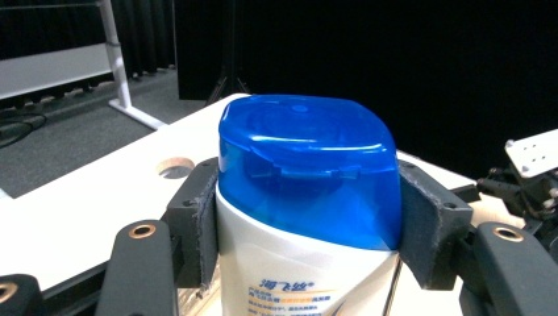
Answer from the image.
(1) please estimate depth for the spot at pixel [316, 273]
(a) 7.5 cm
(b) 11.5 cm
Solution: a
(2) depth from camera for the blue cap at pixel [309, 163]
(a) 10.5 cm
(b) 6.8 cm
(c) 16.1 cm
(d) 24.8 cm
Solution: b
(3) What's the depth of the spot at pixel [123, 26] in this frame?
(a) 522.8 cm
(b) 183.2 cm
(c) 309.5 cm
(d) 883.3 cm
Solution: b
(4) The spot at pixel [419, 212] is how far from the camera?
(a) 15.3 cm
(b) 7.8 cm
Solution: b
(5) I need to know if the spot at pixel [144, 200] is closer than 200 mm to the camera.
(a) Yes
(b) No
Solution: b
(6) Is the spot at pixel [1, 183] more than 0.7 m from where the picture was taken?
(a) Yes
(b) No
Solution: a
